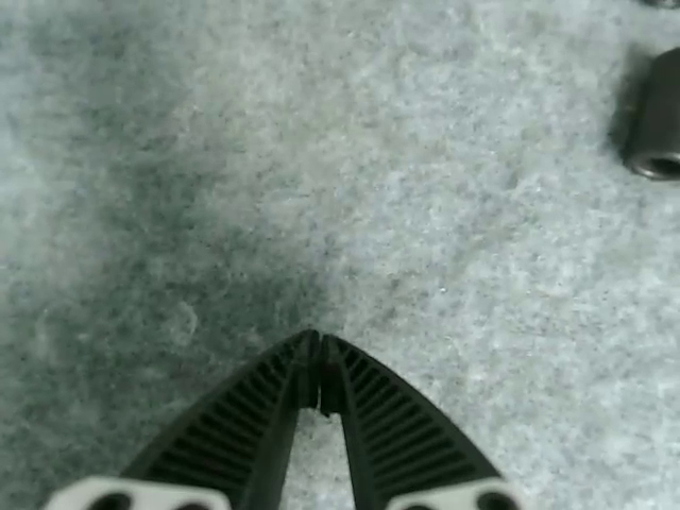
depth at pixel (x=373, y=299) = 0.136 m
camera range to pixel (x=187, y=495) = 0.070 m
pixel (x=549, y=117) camera range = 0.144 m
pixel (x=73, y=155) range from camera = 0.139 m
pixel (x=206, y=476) camera distance = 0.078 m
pixel (x=258, y=63) z-depth = 0.145 m
